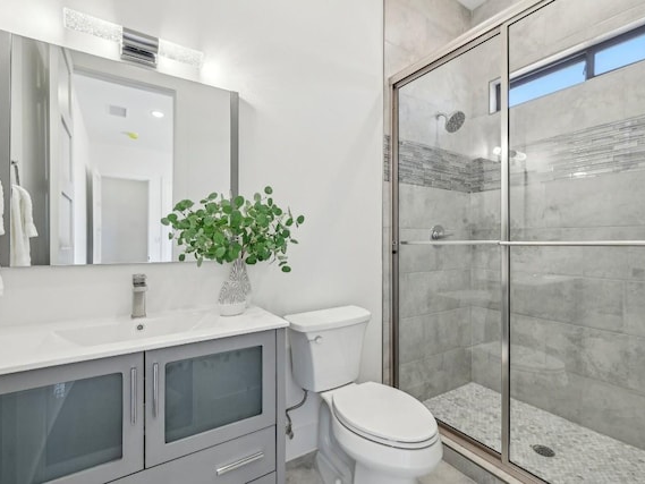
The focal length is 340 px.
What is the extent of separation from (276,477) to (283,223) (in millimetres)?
1038

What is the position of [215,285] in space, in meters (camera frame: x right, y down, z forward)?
(-0.47, 0.19, 1.51)

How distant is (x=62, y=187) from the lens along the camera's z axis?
1231 mm

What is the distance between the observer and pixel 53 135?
3.98ft

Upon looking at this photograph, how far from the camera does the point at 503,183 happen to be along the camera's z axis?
1.67m

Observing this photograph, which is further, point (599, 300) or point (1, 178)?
point (599, 300)

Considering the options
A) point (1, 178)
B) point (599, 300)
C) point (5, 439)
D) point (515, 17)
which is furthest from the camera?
point (599, 300)

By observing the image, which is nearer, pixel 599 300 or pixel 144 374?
pixel 144 374

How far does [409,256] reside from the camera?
2.08 metres

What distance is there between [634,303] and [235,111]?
2.16 meters

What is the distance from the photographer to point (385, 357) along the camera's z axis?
2.11 m

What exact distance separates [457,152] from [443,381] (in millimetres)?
1427

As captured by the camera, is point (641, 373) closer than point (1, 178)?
No

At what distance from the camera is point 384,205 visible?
2089 millimetres

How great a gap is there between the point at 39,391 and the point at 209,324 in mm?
514

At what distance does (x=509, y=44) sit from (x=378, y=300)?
57.8 inches

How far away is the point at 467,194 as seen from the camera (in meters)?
2.03

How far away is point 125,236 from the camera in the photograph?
1.33m

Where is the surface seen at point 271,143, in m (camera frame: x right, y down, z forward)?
(-0.25, -0.48, 1.66)

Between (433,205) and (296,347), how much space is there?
46.3 inches

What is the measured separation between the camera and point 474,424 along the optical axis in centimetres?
183

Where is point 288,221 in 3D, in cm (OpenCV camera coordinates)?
(-14, -9, 144)

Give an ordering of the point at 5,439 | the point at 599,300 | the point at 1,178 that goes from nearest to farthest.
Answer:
the point at 5,439 < the point at 1,178 < the point at 599,300
